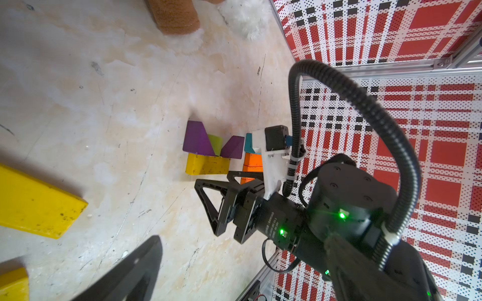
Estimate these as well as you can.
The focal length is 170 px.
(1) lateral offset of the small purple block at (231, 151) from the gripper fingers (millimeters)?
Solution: From here, 21 mm left.
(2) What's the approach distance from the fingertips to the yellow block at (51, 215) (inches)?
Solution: About 1.3 in along the axis.
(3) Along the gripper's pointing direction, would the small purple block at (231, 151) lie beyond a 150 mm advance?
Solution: yes
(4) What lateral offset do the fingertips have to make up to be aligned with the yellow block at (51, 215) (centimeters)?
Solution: Should be 14.8 cm left.
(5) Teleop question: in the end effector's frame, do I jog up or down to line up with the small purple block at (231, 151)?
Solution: Move the gripper down.
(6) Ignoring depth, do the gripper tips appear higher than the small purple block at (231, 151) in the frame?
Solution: No.
